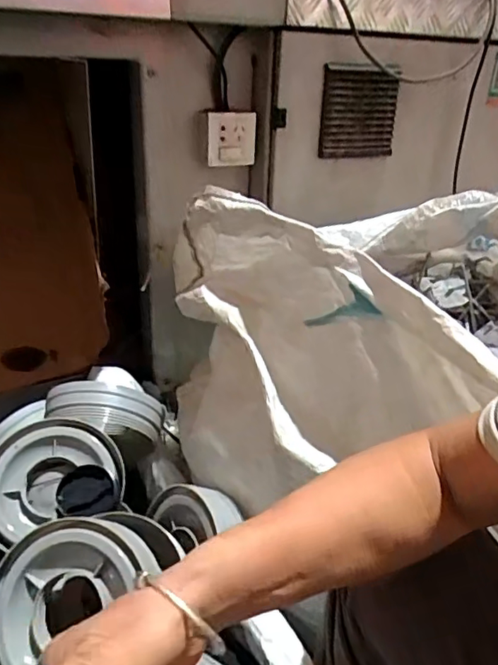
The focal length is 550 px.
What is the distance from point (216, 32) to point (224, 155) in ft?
0.672

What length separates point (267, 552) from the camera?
333 millimetres

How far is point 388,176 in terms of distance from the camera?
106.5 centimetres

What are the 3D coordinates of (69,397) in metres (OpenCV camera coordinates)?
(-0.235, 0.085, 0.722)

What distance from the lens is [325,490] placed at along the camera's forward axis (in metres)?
0.362

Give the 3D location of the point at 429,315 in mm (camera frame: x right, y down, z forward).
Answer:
(159, -15, 480)

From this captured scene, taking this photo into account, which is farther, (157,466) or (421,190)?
(421,190)

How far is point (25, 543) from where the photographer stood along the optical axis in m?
0.526

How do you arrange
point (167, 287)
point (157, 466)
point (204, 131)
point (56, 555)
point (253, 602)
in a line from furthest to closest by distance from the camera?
point (167, 287)
point (204, 131)
point (157, 466)
point (56, 555)
point (253, 602)

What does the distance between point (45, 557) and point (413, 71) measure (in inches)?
37.81

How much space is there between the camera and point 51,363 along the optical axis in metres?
1.014

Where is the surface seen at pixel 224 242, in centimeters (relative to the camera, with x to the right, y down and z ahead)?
(-3.1, -11.4, 68.7)

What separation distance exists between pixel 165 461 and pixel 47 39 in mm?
633

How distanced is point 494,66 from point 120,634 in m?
1.143

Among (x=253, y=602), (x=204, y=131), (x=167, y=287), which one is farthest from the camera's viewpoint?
(x=167, y=287)

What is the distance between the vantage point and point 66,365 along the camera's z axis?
1026 millimetres

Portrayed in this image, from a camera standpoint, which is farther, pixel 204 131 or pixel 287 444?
pixel 204 131

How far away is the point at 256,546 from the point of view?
33.2 cm

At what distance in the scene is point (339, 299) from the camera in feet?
1.935

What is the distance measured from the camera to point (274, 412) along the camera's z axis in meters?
0.573

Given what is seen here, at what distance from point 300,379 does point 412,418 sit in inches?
5.11

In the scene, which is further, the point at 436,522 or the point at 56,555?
the point at 56,555

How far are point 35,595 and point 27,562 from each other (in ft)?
0.101
